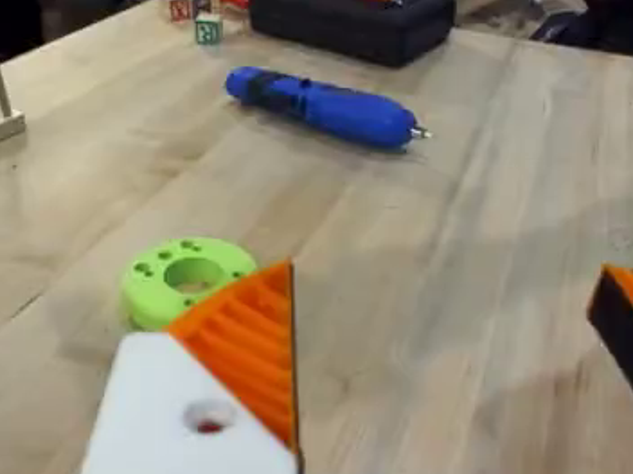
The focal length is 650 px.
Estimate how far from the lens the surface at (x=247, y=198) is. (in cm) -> 53.9
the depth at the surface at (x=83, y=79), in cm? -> 72.7
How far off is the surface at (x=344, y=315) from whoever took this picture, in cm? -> 42.6
